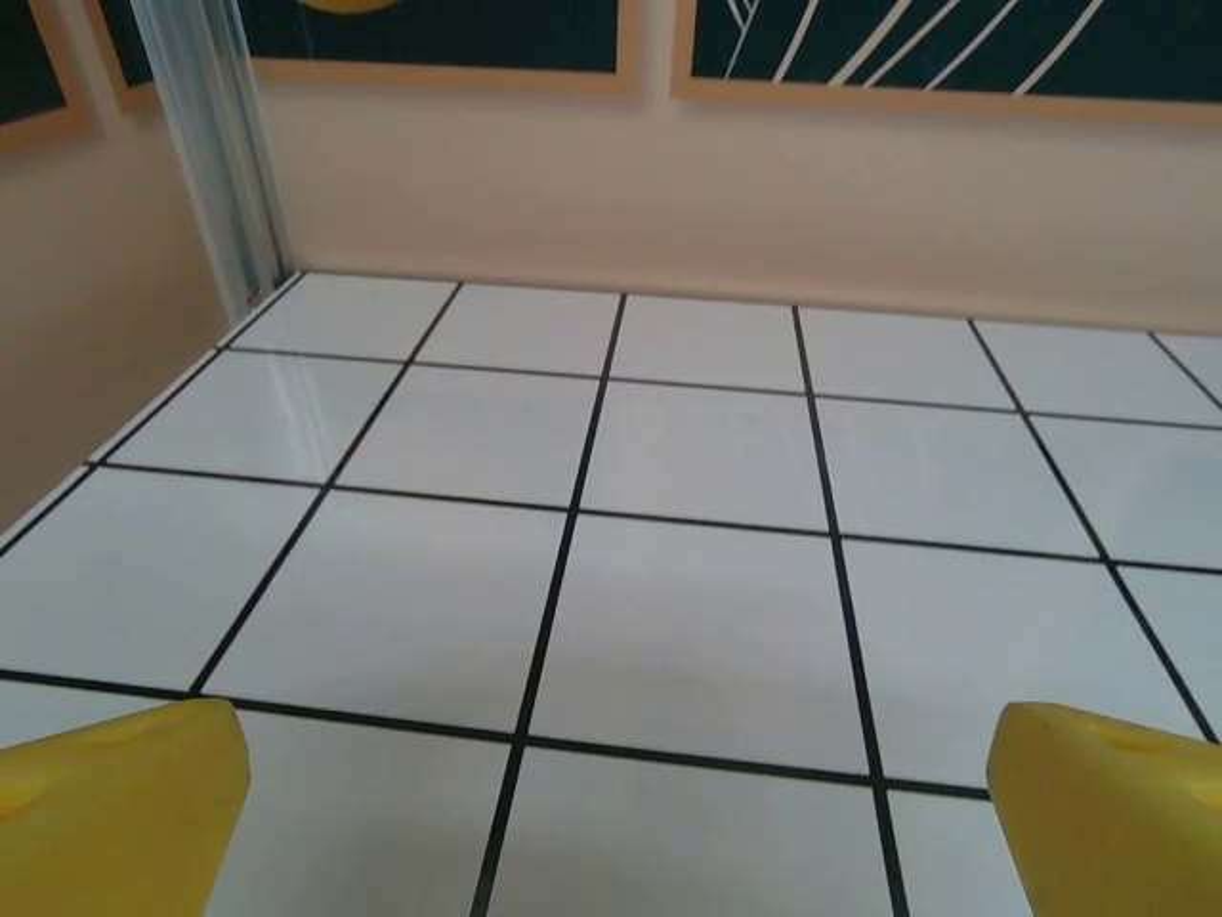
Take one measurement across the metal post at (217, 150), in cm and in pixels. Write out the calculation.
Physical size ≈ 5.0 cm
Endpoints: (182, 161), (264, 136)
Size in the image = √((264 − 182)² + (161 − 136)²) = 86 px
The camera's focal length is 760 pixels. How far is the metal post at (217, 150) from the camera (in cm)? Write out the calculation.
Depth = focal length × physical size / size in the image = 760 × 5.0 / 86 = 44.2 cm
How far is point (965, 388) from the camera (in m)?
0.371
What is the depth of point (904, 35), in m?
0.394
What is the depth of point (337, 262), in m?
0.510
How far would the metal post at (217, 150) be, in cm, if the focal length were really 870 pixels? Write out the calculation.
Depth = focal length × physical size / size in the image = 870 × 5.0 / 86 = 50.6 cm
